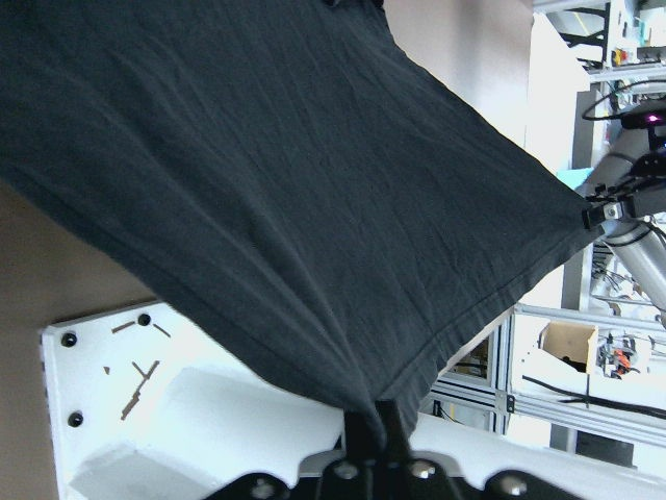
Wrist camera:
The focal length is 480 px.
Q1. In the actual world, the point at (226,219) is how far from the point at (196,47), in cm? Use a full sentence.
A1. A string stretched from the point at (226,219) to the point at (196,47) would measure 18.0cm.

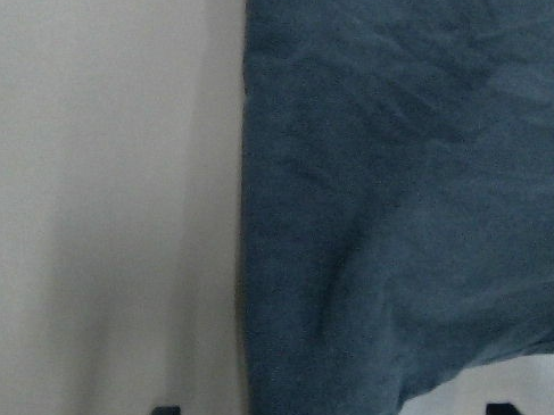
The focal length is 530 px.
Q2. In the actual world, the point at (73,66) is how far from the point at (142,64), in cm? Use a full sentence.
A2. A string stretched from the point at (73,66) to the point at (142,64) would measure 2.1cm.

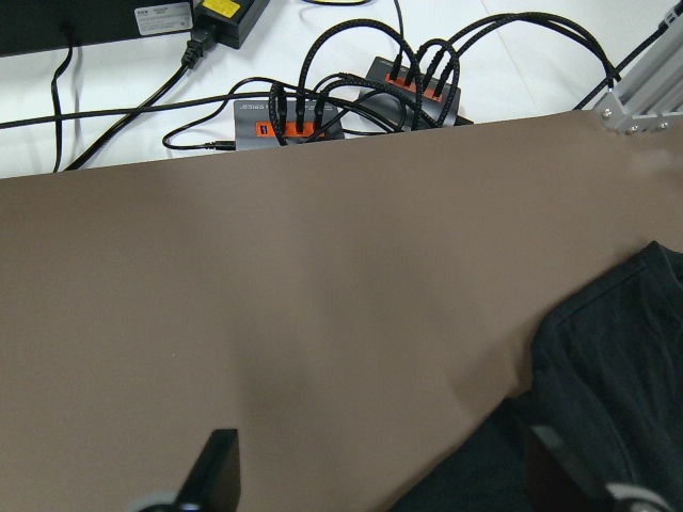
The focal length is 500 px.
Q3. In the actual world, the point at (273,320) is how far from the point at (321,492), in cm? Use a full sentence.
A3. A string stretched from the point at (273,320) to the point at (321,492) would measure 9.8cm.

